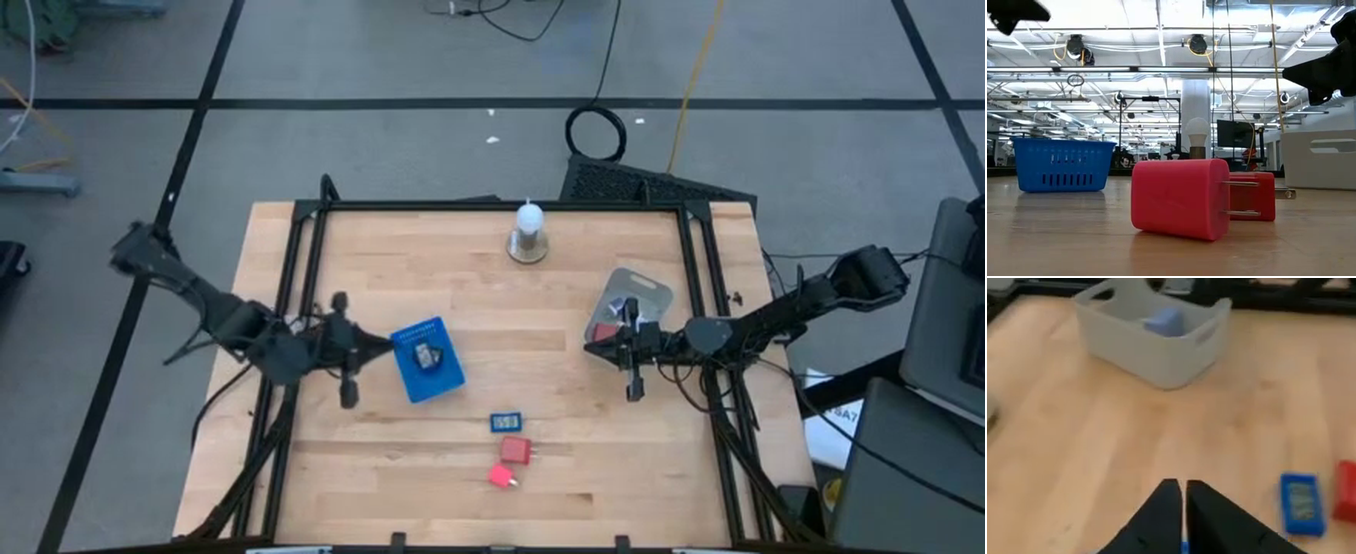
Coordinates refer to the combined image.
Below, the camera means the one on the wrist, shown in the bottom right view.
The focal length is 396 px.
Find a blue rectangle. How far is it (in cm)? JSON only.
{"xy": [1303, 504], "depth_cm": 36.6}
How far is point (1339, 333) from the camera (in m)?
0.64
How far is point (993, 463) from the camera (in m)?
0.44
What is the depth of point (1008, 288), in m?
0.76
